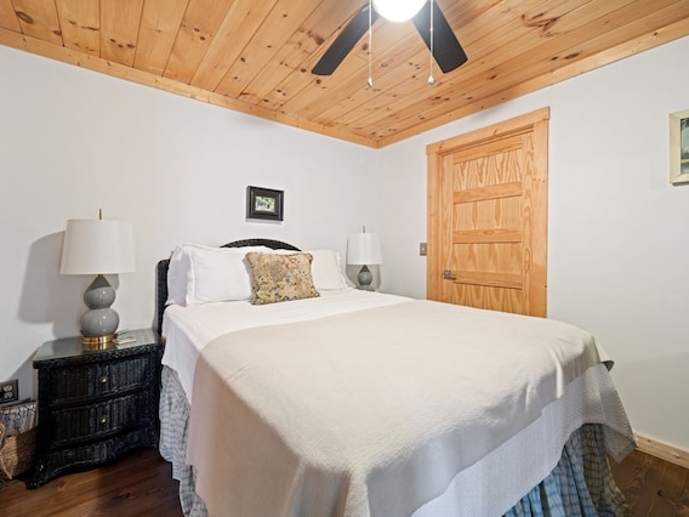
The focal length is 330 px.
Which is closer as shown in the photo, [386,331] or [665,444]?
[386,331]

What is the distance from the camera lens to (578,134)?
2.21 metres

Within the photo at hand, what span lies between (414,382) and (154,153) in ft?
7.77

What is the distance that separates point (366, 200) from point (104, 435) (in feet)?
9.50

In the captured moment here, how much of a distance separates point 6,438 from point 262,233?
1917mm

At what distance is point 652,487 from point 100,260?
3097 millimetres

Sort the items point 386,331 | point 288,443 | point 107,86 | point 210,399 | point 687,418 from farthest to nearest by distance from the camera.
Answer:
point 107,86 > point 687,418 > point 386,331 > point 210,399 > point 288,443

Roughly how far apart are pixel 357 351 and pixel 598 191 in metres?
2.02

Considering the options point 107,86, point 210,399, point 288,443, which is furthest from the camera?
point 107,86

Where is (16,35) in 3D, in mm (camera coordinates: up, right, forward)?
(1270, -1870, 1885)

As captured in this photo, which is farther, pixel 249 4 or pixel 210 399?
pixel 249 4

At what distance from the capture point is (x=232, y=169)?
2690 mm

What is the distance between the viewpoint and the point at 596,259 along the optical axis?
2128mm

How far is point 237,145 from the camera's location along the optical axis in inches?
107

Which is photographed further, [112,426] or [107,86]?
[107,86]

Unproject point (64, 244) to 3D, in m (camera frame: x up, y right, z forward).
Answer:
(0.08, -1.54, 1.83)

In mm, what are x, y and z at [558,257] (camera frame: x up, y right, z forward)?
(4, 1509, 2310)

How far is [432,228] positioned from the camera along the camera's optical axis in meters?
3.15

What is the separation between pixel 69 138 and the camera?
6.75 ft

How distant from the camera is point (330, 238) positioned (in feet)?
10.9

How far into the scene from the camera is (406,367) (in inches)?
39.8

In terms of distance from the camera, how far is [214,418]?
1.05 m

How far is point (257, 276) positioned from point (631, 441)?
2121 mm
